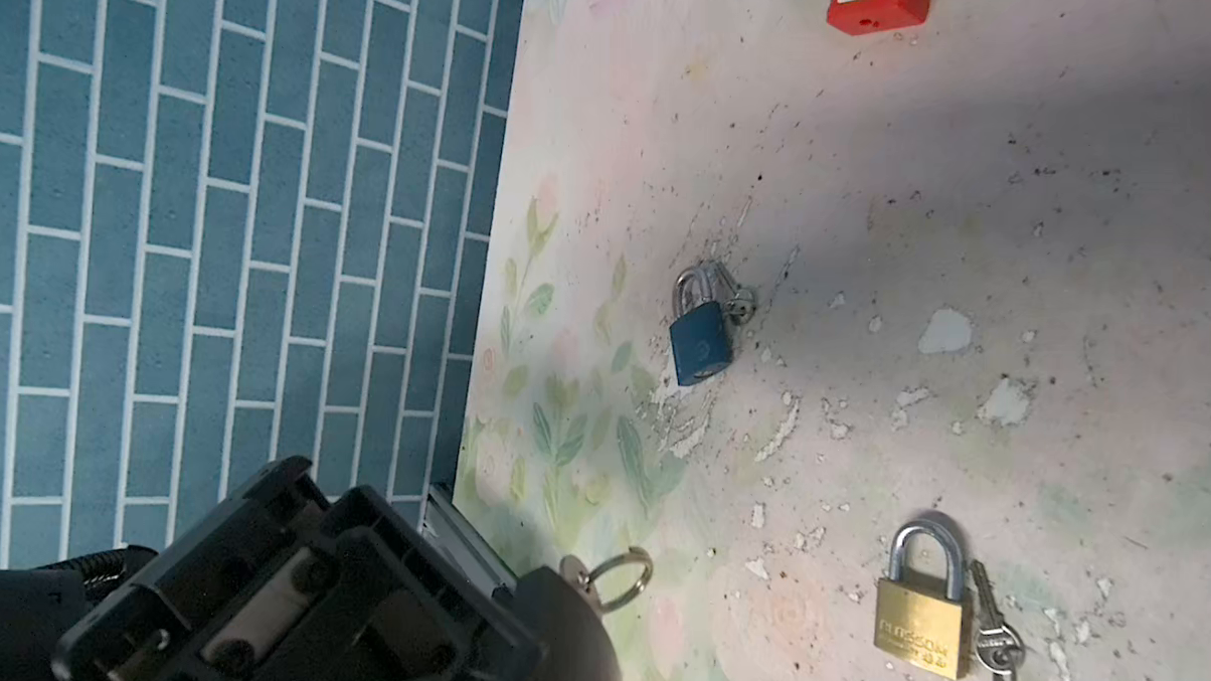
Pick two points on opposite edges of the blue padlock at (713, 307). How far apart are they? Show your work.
Physical size ≈ 6.5 cm
Edges: (706, 378), (718, 263)
Size in the image = √((718 − 706)² + (378 − 263)²) = 116 px
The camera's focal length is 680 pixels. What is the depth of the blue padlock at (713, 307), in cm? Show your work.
Depth = focal length × physical size / size in the image = 680 × 6.5 / 116 = 38.1 cm
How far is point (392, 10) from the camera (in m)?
0.655
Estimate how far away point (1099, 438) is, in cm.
22.6
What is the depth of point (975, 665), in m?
0.255
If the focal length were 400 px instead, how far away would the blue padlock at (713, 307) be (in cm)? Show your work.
Depth = focal length × physical size / size in the image = 400 × 6.5 / 116 = 22.4 cm
